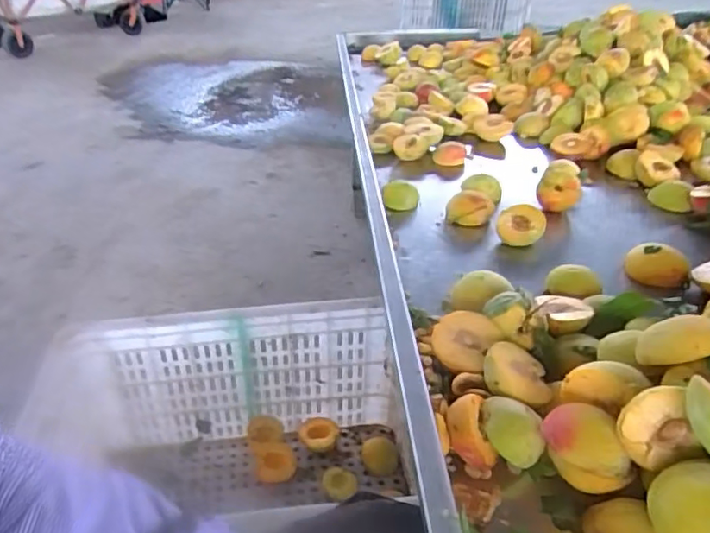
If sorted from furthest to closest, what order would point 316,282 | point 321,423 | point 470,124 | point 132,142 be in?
1. point 132,142
2. point 316,282
3. point 470,124
4. point 321,423

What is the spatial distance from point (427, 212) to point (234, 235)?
0.82 metres

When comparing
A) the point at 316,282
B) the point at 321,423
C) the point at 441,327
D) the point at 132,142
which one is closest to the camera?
the point at 441,327

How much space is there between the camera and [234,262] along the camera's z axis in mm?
1448

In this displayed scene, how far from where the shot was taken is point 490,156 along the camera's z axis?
1050 millimetres

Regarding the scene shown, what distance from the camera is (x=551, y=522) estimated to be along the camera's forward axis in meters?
0.43

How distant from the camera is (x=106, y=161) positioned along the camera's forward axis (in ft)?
6.15

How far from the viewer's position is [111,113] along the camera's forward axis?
7.404ft

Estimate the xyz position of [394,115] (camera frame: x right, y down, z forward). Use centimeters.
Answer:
(7.5, -29.8, 111.5)

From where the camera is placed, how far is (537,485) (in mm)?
462

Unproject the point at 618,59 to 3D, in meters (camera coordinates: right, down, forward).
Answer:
(0.502, -0.399, 1.136)

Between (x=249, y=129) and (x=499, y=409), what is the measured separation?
1960 mm

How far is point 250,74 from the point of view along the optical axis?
2.73m

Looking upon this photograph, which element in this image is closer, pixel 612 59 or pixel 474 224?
pixel 474 224

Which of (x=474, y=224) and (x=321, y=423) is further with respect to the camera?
(x=321, y=423)

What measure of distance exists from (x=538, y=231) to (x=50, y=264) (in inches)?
47.34

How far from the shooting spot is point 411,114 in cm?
109.2

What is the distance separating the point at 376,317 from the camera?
2.888 feet

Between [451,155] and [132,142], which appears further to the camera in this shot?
[132,142]

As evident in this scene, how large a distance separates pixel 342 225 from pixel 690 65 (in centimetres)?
86.9

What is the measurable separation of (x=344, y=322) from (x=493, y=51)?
2.877 feet

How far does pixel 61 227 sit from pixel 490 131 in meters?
1.20

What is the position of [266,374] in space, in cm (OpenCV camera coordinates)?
(-14.9, 17.9, 91.6)
